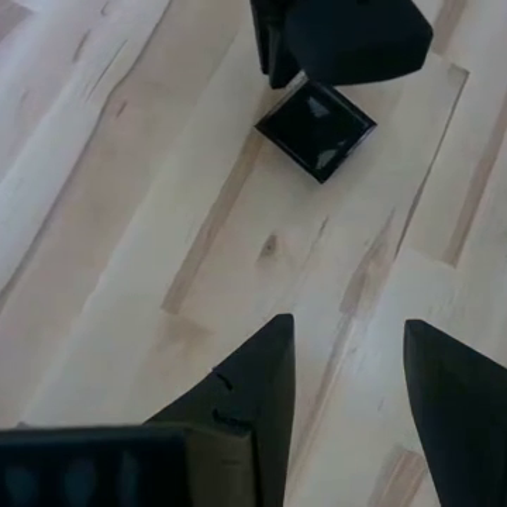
Getting the fingertips onto the glossy black mini plate at (314, 126) requires moving 0.010 m to the left, 0.032 m up and 0.242 m forward.
